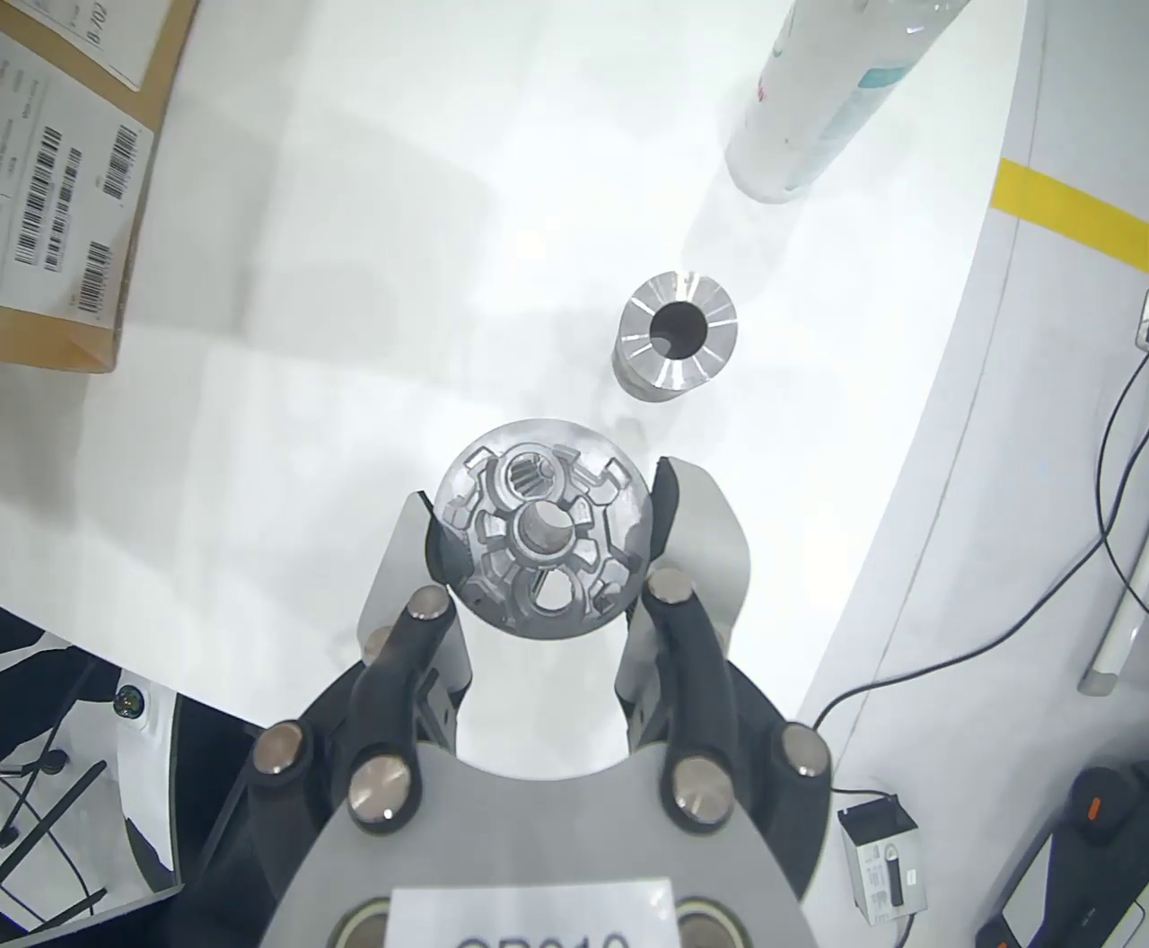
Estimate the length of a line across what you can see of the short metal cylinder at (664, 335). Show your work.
Real span ~ 3.7 cm
Endpoints: (619, 325), (732, 350)
Span in the image = sqrt((732 - 619)**2 + (350 - 325)**2) = 116 px
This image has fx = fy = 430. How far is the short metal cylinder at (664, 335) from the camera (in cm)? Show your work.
Distance from the camera = focal length * real span / span in the image = 430 * 3.7 / 116 = 13.7 cm
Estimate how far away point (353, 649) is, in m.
0.218
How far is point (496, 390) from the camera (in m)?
0.193
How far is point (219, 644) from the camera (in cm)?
22.7
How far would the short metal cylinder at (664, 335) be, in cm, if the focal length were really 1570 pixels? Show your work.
Distance from the camera = focal length * real span / span in the image = 1570 * 3.7 / 116 = 50.1 cm
